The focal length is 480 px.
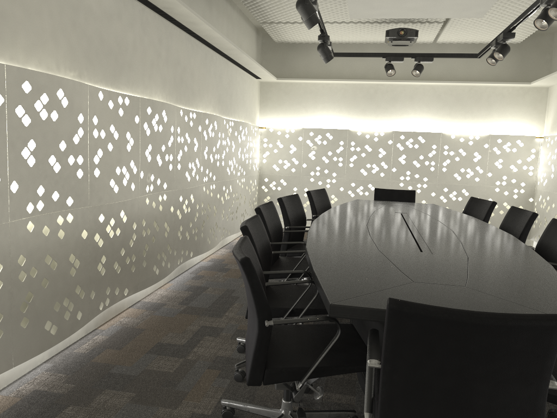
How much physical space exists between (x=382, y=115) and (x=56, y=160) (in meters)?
4.90

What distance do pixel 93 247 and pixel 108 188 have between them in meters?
0.35

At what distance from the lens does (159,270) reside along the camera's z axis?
140 inches

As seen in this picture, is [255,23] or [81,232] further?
[255,23]

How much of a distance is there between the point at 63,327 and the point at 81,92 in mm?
1205

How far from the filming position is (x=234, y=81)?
17.8ft

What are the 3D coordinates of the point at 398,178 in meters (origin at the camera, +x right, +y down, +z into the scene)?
(1.59, -0.41, 6.37)

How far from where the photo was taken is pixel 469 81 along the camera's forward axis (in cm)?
598

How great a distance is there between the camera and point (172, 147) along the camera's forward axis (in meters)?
3.69

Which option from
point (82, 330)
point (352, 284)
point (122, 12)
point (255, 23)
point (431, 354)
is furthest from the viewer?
point (255, 23)

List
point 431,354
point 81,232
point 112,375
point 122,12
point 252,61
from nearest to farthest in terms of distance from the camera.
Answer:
point 431,354 → point 112,375 → point 81,232 → point 122,12 → point 252,61

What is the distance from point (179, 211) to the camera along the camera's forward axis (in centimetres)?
407

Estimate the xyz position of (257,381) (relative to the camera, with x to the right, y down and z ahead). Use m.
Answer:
(-0.07, 0.59, 1.64)

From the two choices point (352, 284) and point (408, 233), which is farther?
point (408, 233)

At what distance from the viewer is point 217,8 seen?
4719 millimetres

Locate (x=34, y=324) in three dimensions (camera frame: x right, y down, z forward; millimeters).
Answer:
(-1131, 533, 2236)

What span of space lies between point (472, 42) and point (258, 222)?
180 inches

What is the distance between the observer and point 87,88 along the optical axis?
254 centimetres

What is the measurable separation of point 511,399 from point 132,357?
6.23 ft

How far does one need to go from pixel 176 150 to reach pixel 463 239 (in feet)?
7.27

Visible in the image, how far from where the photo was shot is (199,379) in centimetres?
231

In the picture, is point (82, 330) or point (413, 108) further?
point (413, 108)

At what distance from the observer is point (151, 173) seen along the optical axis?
339 cm
